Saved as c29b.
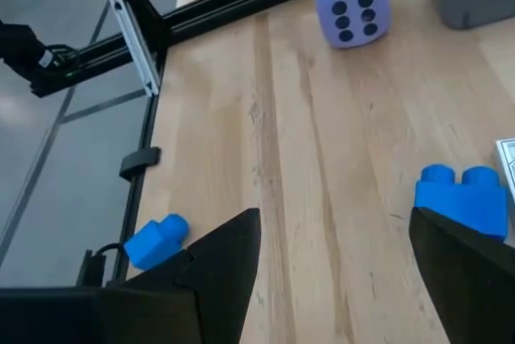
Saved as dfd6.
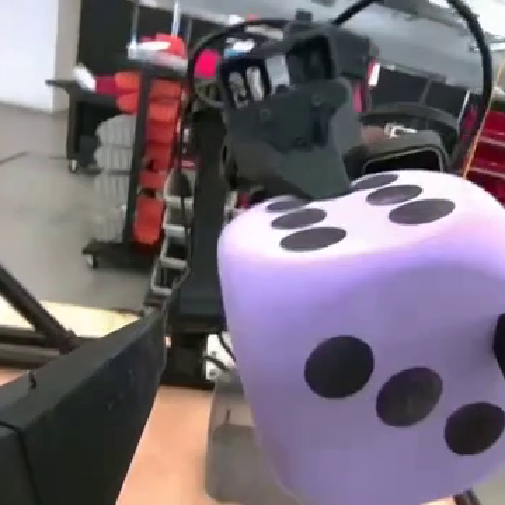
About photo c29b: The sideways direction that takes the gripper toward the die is right.
